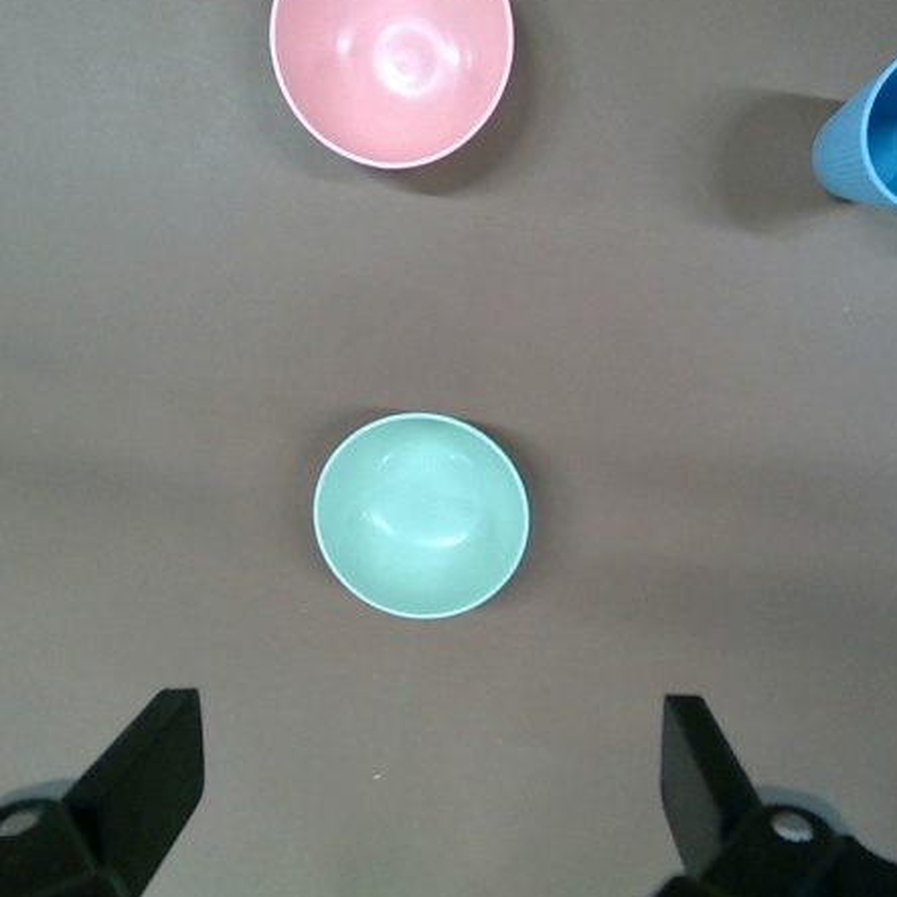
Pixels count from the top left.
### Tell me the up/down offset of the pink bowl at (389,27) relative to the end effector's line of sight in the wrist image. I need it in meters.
0.262 metres up

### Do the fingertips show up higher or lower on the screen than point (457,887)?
higher

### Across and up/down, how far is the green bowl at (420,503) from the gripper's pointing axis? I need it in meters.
0.035 metres to the left, 0.037 metres down

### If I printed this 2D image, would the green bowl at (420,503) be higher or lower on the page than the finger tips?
higher

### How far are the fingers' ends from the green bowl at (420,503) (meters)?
0.381 metres

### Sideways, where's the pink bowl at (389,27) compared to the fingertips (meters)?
0.047 metres to the left

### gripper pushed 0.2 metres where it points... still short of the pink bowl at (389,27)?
yes

